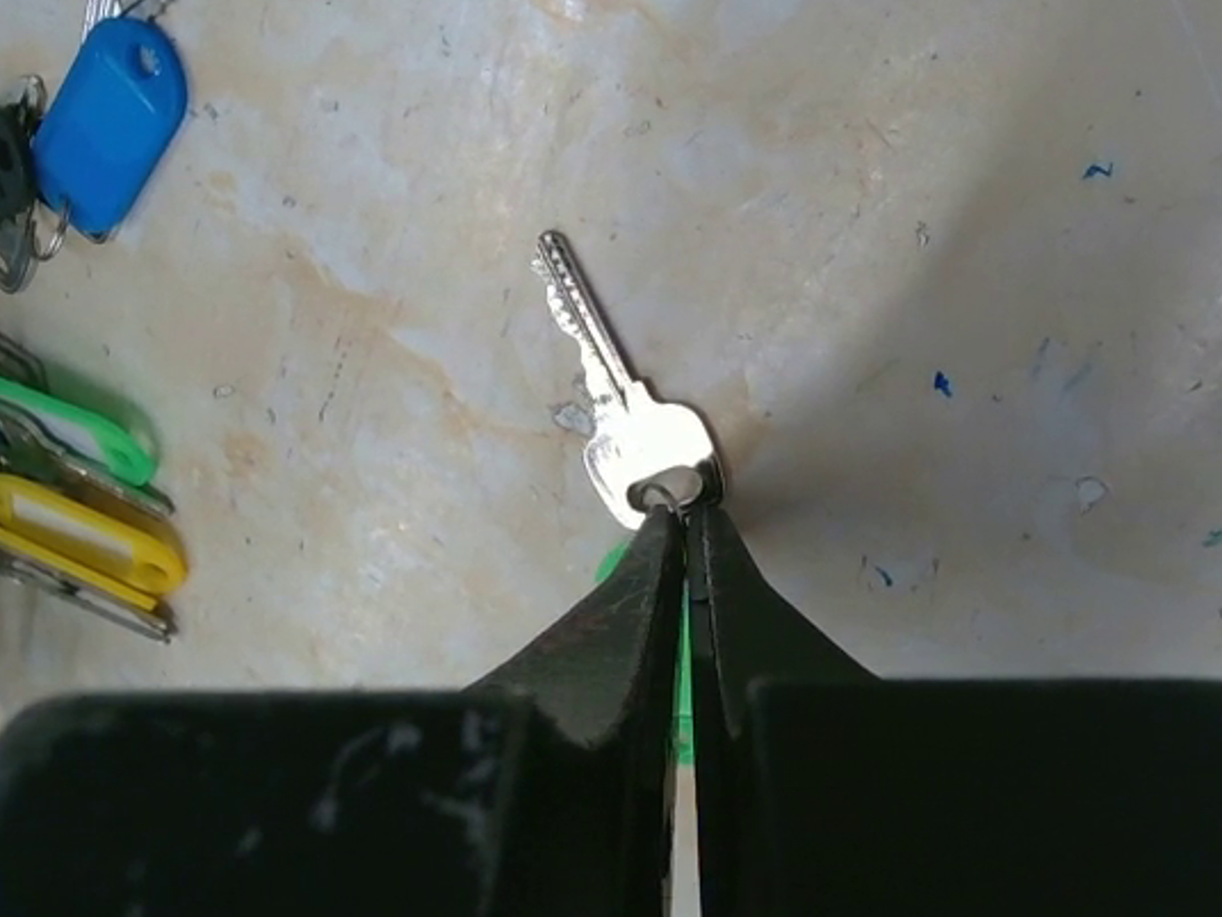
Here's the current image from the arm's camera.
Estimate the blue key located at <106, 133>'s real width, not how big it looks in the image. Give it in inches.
about 0.9 inches
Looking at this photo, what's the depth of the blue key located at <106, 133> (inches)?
about 6.7 inches
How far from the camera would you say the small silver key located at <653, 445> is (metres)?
about 0.152 metres
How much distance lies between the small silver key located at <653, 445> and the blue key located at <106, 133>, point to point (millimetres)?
about 123 millimetres
